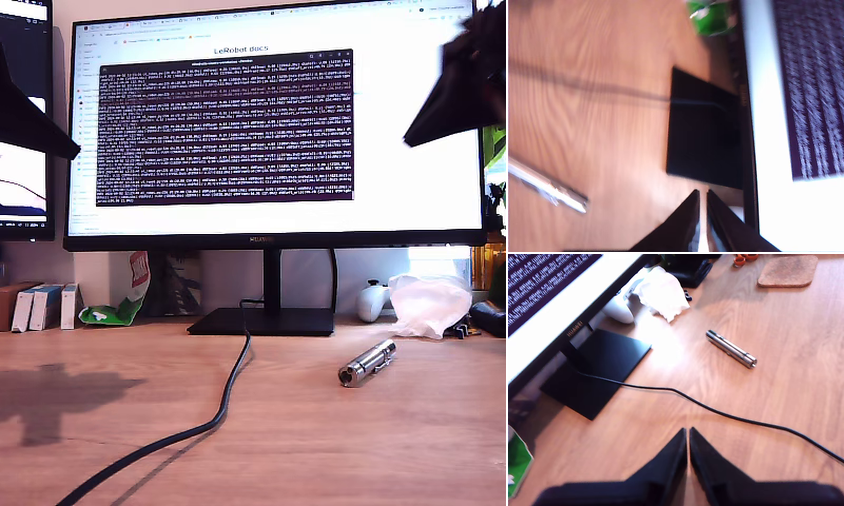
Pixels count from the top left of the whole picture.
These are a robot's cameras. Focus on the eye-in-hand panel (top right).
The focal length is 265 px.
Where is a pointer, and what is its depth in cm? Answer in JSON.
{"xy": [546, 187], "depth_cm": 25.9}
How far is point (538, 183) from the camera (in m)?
0.26
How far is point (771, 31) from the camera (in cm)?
34.6
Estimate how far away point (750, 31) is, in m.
0.37
